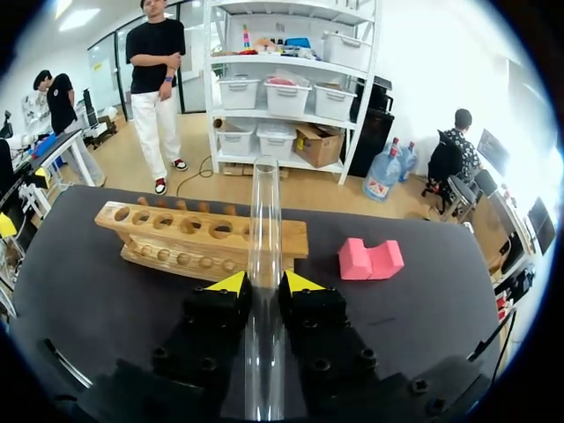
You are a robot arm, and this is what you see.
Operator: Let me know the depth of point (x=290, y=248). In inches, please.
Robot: About 6in.
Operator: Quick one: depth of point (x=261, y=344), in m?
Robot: About 0.09m.
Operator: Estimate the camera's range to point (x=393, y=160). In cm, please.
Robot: About 124cm.
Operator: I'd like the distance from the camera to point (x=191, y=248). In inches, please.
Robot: About 8in.
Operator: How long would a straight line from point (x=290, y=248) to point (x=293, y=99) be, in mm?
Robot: About 1151mm.
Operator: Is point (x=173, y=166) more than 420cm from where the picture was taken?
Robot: No.
